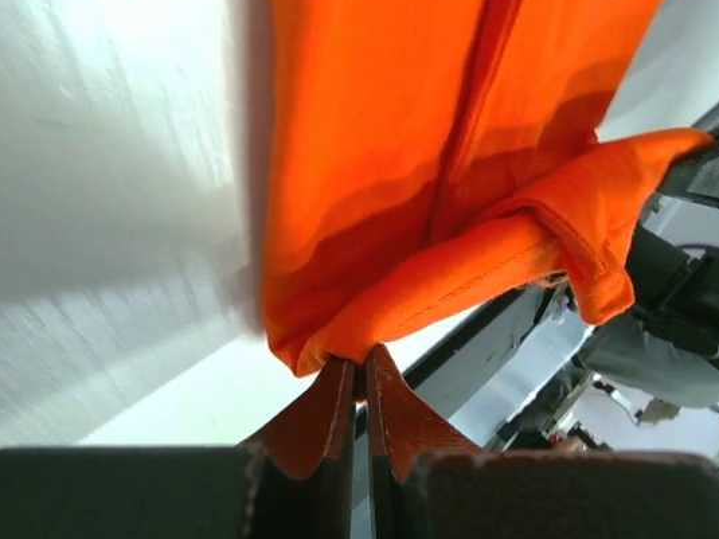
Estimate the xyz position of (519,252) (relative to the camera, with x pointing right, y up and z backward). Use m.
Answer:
(0.053, 0.006, -0.179)

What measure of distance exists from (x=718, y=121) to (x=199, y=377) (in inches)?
22.58

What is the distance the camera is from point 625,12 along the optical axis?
19.5 cm

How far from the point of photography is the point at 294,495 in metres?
0.046

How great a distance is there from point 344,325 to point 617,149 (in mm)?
143

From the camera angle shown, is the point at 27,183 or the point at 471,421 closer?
the point at 27,183

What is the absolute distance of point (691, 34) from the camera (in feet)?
1.002

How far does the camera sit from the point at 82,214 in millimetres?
98

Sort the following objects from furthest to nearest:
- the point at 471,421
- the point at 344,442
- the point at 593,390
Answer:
the point at 593,390
the point at 471,421
the point at 344,442

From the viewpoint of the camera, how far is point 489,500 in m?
0.033

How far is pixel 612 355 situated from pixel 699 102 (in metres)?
1.715

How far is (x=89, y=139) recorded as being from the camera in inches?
3.59

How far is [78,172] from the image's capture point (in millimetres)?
93

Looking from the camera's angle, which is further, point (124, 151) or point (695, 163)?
point (695, 163)

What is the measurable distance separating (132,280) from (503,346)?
0.375 meters

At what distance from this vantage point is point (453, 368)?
0.377m

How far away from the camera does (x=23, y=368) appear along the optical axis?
0.353ft

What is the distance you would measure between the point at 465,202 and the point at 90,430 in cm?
13.8

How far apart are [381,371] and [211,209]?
0.171 ft

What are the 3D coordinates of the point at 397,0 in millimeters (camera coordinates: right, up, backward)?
(8, 57, -117)

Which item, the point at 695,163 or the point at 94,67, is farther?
the point at 695,163

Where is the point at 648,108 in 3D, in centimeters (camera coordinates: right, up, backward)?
(17.9, 10.0, -33.4)

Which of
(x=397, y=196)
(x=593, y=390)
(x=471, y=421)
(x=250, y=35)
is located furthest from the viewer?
(x=593, y=390)
